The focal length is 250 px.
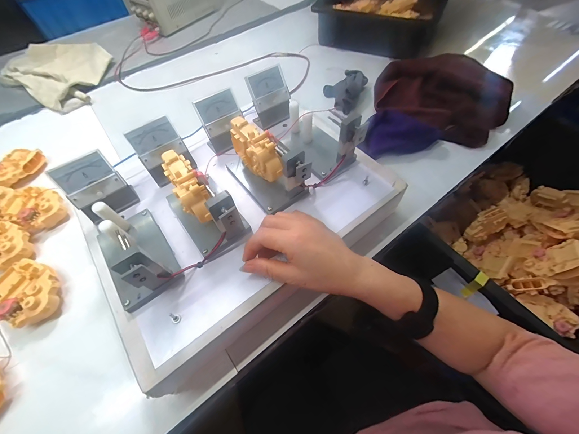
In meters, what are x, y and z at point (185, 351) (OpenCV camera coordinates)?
(-0.107, 0.137, 0.250)

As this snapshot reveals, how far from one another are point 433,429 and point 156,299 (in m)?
0.400

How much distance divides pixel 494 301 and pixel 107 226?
57.8 centimetres

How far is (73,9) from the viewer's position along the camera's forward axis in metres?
1.418

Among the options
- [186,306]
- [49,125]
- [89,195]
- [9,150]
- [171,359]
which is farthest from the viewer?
[49,125]

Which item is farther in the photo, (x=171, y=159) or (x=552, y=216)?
(x=552, y=216)

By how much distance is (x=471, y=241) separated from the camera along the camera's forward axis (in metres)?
0.599

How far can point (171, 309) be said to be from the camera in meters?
0.275

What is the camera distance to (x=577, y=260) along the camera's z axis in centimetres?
47.1

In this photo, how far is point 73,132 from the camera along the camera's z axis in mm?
553

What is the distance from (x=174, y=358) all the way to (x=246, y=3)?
45.18 inches

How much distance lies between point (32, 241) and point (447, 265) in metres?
0.705

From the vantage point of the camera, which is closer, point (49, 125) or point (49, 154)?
point (49, 154)

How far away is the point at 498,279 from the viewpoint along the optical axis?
0.523m

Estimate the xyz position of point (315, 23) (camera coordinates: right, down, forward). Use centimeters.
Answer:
(7.4, -54.5, 69.1)

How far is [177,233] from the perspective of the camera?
331 mm

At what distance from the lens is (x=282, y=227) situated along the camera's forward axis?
27.4 cm

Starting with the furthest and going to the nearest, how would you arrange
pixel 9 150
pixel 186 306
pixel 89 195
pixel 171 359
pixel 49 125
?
pixel 49 125 > pixel 9 150 > pixel 89 195 > pixel 186 306 > pixel 171 359

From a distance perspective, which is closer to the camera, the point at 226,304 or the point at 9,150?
the point at 226,304

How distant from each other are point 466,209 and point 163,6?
3.454 feet

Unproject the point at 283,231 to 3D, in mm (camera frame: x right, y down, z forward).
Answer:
(-6, 16, 264)

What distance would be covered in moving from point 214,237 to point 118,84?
0.634 m

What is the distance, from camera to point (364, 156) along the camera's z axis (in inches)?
15.01
